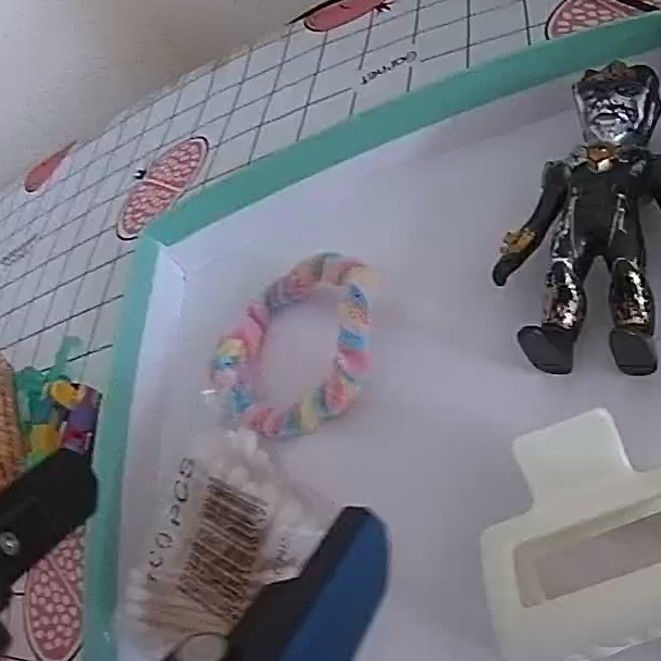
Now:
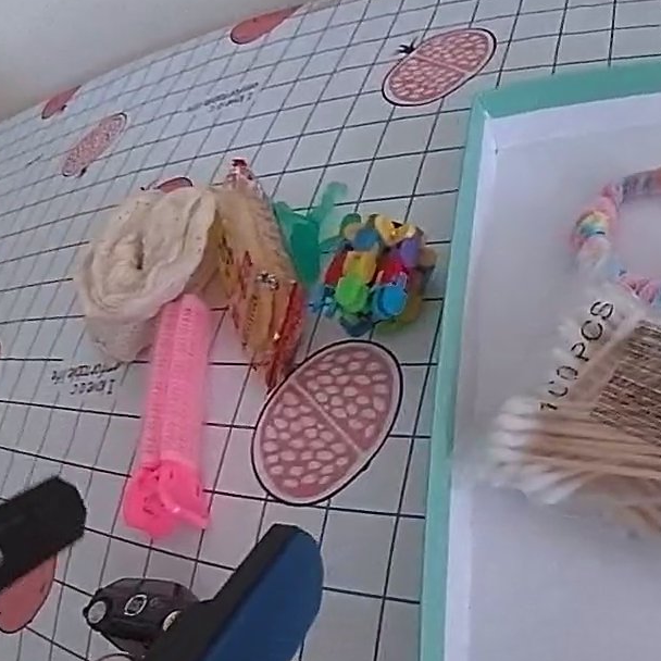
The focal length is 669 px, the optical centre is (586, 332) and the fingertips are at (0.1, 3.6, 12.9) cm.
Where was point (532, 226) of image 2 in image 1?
[195, 360]
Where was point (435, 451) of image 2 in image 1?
[91, 624]
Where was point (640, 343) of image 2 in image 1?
[213, 503]
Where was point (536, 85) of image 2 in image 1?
[208, 197]
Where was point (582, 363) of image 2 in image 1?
[175, 528]
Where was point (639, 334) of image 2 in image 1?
[211, 493]
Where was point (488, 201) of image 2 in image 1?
[165, 339]
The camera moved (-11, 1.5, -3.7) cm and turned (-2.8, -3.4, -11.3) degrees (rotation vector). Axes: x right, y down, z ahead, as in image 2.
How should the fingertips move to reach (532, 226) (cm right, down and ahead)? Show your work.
In image 1: (195, 360)
Lens distortion: too large to triangulate
Estimated depth ≈ 26.7 cm
Right of the camera = (x - centre x) * depth / focal length = (532 - 586) * 26.7 / 669 = -2.2 cm
Down from the camera = (y - centre y) * depth / focal length = (226 - 332) * 26.7 / 669 = -4.2 cm
Offset = (right, down, depth) - fingertips = (-2.2, -4.2, 26.7) - (0.1, 3.6, 12.9) = (-2.3, -7.8, 13.8) cm
Between the fingers? no
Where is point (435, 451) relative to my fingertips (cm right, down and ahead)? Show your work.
In image 1: (91, 624)
Lens distortion: too large to triangulate
Estimated depth ≈ 19.7 cm
Right of the camera ≈ -4.6 cm
Down from the camera ≈ 3.6 cm
Offset = (right, down, depth) - fingertips = (-4.6, 3.6, 19.7) - (0.1, 3.6, 12.9) = (-4.7, 0.0, 6.8) cm
Between the fingers? no
